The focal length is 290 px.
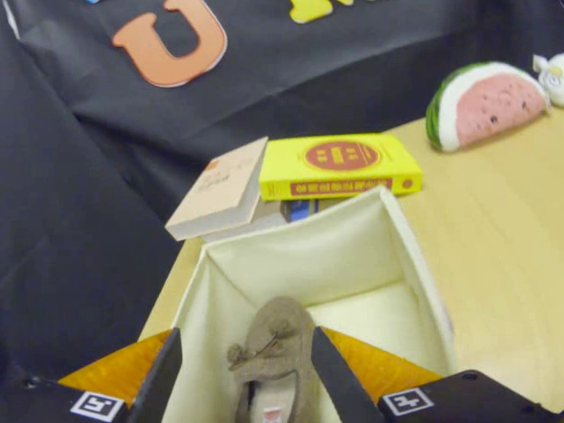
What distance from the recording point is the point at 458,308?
258 millimetres

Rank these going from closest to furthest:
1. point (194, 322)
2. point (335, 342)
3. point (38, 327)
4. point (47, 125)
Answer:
1. point (335, 342)
2. point (194, 322)
3. point (38, 327)
4. point (47, 125)

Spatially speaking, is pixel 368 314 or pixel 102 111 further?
pixel 102 111

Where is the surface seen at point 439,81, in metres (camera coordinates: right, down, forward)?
(0.467, -0.418, 0.666)

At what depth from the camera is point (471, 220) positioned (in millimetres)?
351

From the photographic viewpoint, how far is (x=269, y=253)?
0.285m

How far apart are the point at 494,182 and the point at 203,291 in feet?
1.546

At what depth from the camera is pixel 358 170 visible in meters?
0.453

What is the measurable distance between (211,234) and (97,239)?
1.743 ft

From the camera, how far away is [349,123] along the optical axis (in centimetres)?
77.7

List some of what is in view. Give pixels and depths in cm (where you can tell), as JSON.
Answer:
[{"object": "open storage box", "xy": [426, 279]}, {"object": "tan book", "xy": [220, 192], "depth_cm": 54.0}, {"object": "watermelon-slice toy", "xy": [484, 103], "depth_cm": 41.2}, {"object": "bare worktop", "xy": [535, 262]}, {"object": "yellow book", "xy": [340, 164], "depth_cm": 47.9}]

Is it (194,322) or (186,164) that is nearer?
(194,322)

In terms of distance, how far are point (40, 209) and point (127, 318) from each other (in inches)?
19.44

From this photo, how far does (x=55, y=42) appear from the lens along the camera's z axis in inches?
22.86

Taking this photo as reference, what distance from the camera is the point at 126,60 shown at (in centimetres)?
67.6

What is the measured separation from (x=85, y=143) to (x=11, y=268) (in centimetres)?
53.3

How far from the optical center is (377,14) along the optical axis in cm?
57.0

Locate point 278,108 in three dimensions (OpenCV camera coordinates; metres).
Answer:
(-0.004, -0.329, 0.765)
